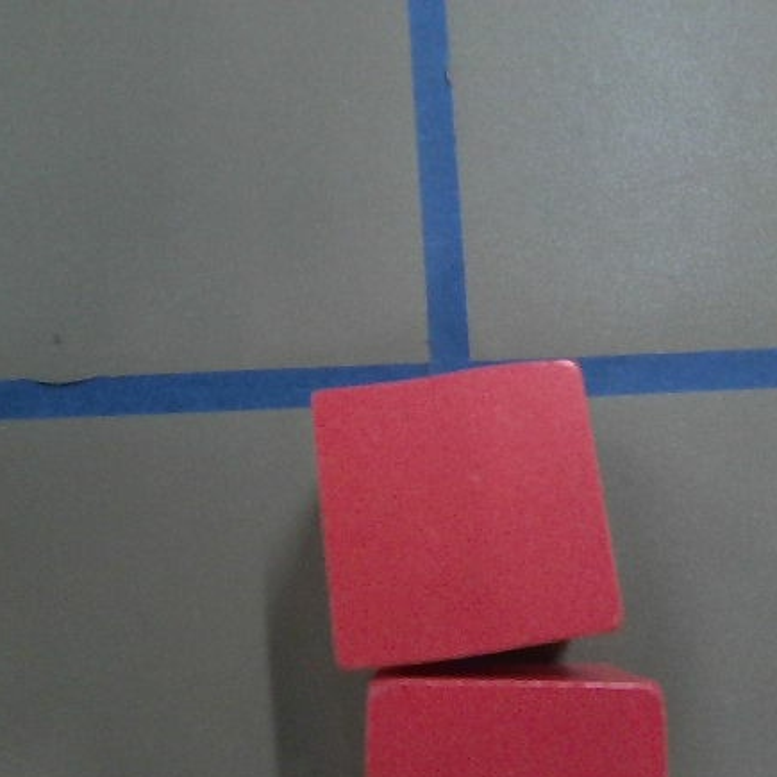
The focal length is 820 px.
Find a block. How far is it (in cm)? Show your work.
Position in the image: (465, 508)
Opposite edges: (323, 534), (602, 493)
Apparent size = sqrt((602 - 323)^2 + (534 - 493)^2) = 282 px
Real size ≈ 5.0 cm
Depth = focal length * real size / apparent size = 820 * 5.0 / 282 = 14.5 cm
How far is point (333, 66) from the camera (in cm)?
21.9
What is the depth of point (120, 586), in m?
0.195
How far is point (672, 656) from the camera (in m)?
0.190
